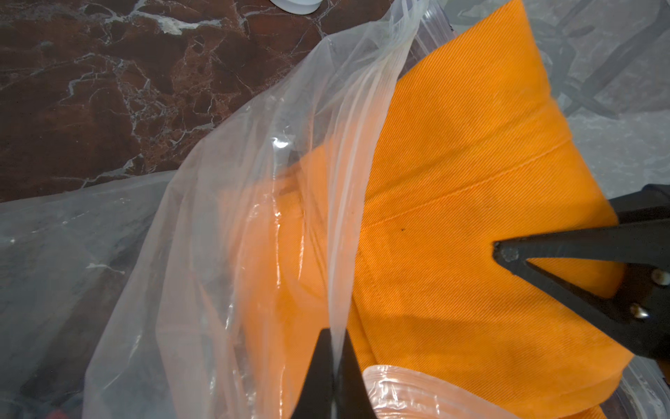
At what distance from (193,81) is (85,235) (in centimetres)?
17.0

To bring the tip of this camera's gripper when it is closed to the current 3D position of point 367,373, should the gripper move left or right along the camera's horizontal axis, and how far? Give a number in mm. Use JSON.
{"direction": "right", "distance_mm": 27}

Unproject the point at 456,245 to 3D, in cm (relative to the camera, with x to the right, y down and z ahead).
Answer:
(8.5, 2.4, 16.2)

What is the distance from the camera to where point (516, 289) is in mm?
153

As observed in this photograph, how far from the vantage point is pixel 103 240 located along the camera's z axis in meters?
0.20

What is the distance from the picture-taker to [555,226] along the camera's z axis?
5.42 inches

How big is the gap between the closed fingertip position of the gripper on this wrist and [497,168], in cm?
13.2

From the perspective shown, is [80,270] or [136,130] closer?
[80,270]

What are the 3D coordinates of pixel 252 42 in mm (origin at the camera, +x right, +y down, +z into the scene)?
(-99, -190, 287)

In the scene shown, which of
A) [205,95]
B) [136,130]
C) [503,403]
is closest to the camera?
[503,403]

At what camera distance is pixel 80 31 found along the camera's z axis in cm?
22.6

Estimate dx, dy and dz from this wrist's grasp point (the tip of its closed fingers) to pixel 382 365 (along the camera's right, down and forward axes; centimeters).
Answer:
(4.0, 7.1, 9.8)

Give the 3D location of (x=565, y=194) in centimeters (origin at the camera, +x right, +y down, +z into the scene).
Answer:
(13.3, -0.7, 13.4)

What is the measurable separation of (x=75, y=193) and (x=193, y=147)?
0.323 ft

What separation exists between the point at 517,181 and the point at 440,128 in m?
0.05

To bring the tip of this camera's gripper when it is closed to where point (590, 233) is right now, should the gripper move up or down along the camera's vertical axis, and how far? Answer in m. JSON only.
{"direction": "up", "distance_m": 0.038}

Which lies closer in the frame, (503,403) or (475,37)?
(475,37)

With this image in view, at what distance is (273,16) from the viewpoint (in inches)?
12.01

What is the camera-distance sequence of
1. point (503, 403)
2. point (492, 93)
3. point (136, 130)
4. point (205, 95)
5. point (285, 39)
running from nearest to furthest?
point (492, 93), point (503, 403), point (136, 130), point (205, 95), point (285, 39)

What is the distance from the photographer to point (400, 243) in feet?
0.58

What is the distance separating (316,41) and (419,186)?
268mm

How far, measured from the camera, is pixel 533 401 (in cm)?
15.4

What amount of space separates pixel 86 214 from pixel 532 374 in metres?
0.36

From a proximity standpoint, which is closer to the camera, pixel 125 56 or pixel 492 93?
pixel 492 93

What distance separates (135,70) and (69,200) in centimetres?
13.2

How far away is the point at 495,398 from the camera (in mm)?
163

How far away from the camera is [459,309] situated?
0.550 ft
